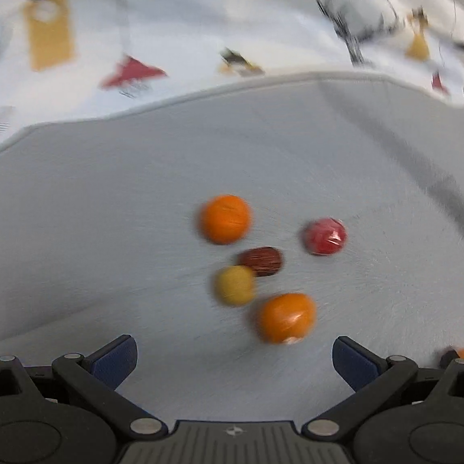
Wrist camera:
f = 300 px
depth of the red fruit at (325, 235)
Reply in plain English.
In camera coordinates, the red fruit at (325, 235) has a depth of 22.6 centimetres.
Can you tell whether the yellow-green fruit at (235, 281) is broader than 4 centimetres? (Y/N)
N.
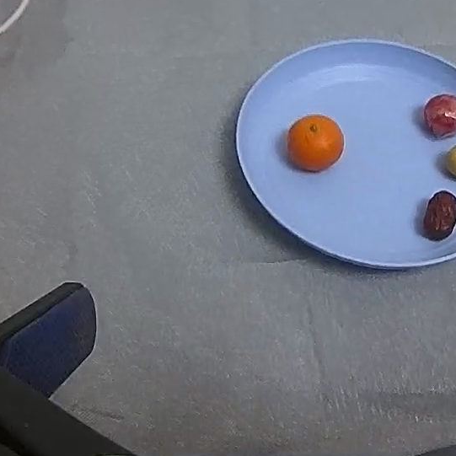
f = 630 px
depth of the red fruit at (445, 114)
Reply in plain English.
In camera coordinates, the red fruit at (445, 114) has a depth of 44.3 centimetres.
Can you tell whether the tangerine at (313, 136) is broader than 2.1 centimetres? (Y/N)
Y.
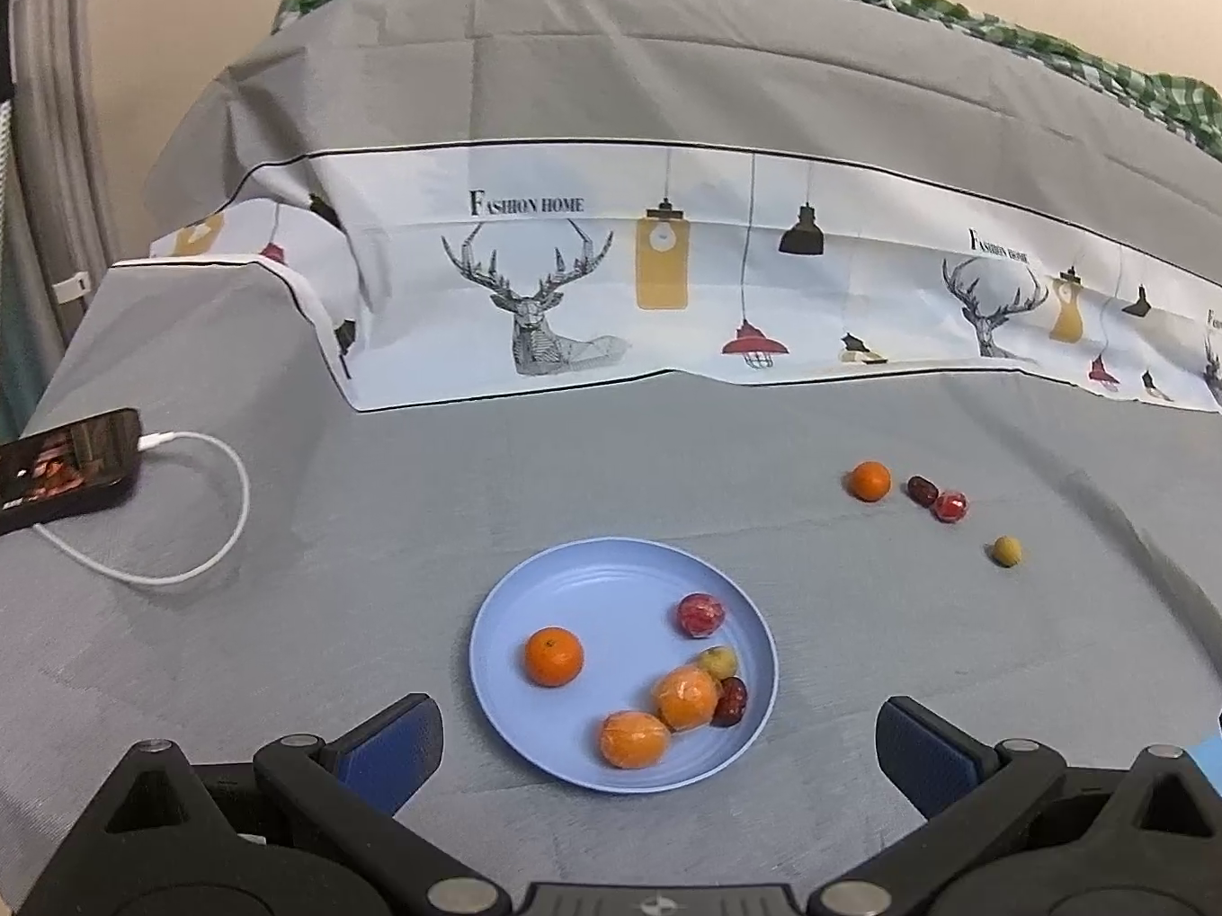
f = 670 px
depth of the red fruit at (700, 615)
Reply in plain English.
In camera coordinates, the red fruit at (700, 615) has a depth of 44.8 centimetres.
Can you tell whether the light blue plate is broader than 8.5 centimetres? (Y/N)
Y.
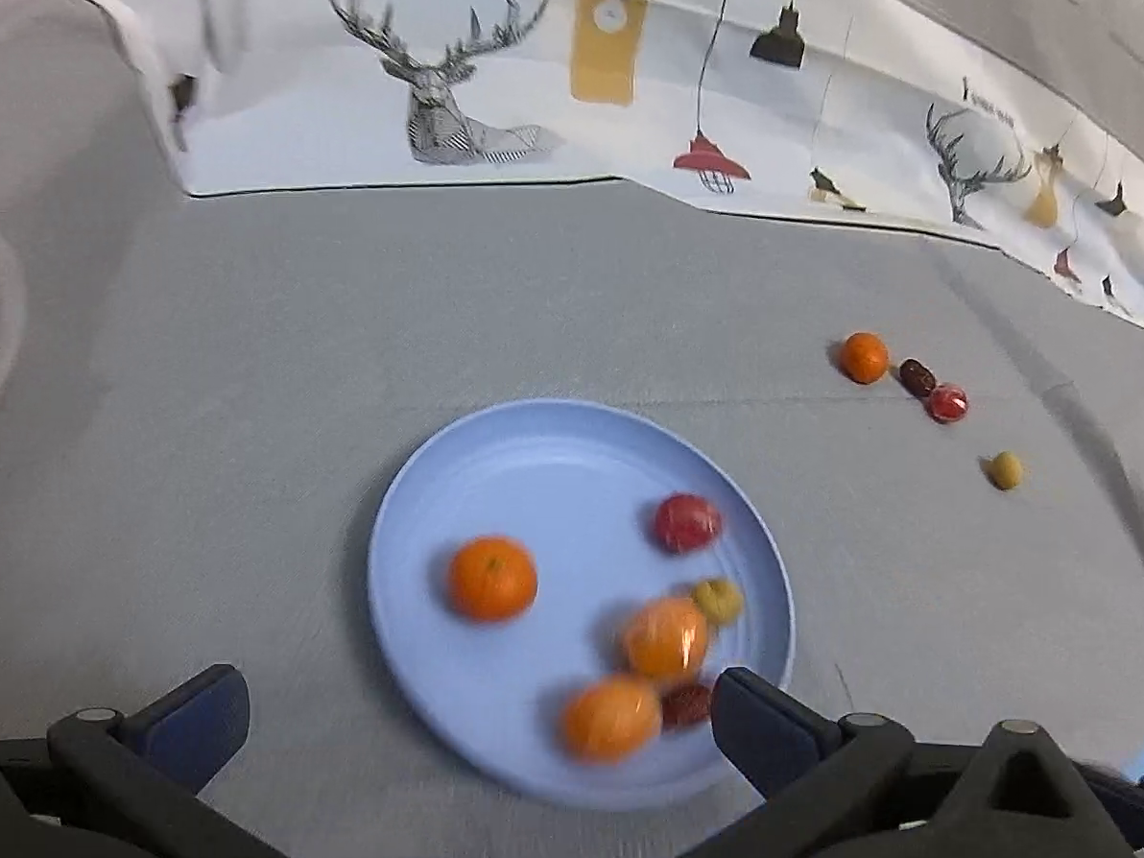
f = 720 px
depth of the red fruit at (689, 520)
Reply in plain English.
In camera coordinates, the red fruit at (689, 520) has a depth of 33.4 centimetres.
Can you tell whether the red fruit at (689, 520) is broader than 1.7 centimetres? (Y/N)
Y.
